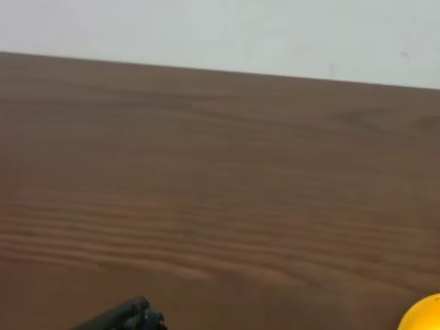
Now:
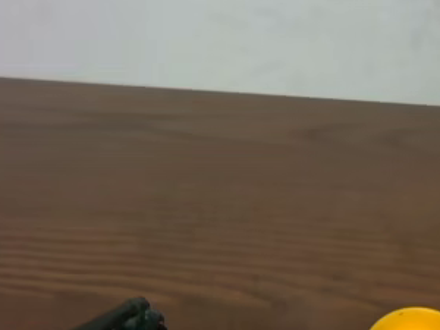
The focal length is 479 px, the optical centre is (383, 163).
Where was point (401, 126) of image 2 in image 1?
[436, 112]
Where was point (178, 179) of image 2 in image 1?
[215, 159]
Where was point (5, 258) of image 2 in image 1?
[52, 230]
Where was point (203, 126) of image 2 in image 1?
[239, 108]
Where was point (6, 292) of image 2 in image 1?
[54, 262]
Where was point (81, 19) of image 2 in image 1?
[124, 0]
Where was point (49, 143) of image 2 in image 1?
[92, 120]
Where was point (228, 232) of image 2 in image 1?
[264, 212]
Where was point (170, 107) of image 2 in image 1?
[208, 89]
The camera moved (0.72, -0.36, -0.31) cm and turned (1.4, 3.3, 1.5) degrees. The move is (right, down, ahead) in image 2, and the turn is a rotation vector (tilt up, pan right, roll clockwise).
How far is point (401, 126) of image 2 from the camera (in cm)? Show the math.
In image 1: (436, 112)
Lens distortion: small
Without the rotation = (436, 112) rotated by (-1.4, -3.3, -1.5) degrees = (407, 123)
Parallax in x = 407 - 401 = 6 px, too small to triangulate
Estimated depth ≈ 55.9 cm
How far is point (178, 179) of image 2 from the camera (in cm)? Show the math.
In image 1: (215, 159)
Lens distortion: small
Without the rotation = (215, 159) rotated by (-1.4, -3.3, -1.5) degrees = (183, 176)
Parallax in x = 183 - 178 = 5 px, too small to triangulate
Estimated depth ≈ 42.7 cm
